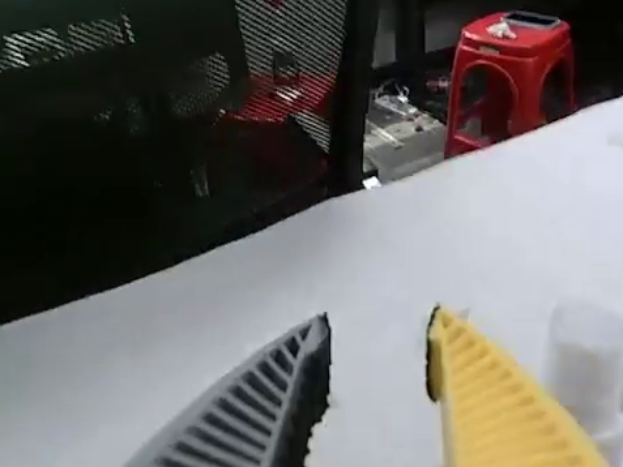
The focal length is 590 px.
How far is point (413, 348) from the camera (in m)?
0.330
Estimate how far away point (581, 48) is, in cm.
189.2
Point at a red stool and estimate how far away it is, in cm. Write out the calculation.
Position in the image: (513, 67)
Endpoints: (449, 84), (574, 84)
Size in the image = 574 - 449 = 125 px
True size ~ 37.6 cm
Depth = focal length * true size / size in the image = 590 * 37.6 / 125 = 177.5 cm
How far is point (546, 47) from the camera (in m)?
1.664
